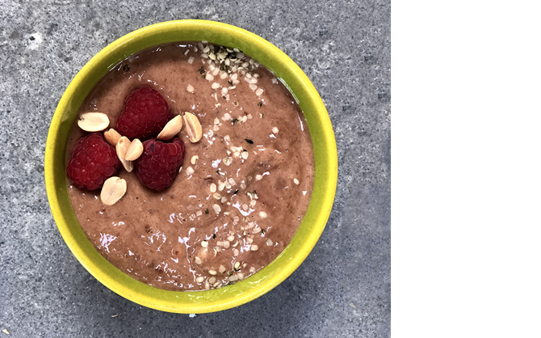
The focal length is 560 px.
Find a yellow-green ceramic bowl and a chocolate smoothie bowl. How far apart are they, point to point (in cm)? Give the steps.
Yellow-green ceramic bowl: pixel (314, 207), depth ≈ 25.6 cm
Chocolate smoothie bowl: pixel (190, 166), depth ≈ 24.8 cm
Gap across the image ≈ 5.9 cm
Depth gap = 25.6 - 24.8 = 0.8 cm
Straight-line distance = √(gap across the image² + depth gap²) = √(5.9² + 0.8²) = 6.0 cm
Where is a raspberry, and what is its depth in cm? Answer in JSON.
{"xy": [92, 162], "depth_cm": 23.8}
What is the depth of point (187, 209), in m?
0.248
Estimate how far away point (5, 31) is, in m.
0.276
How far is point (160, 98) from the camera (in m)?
0.240
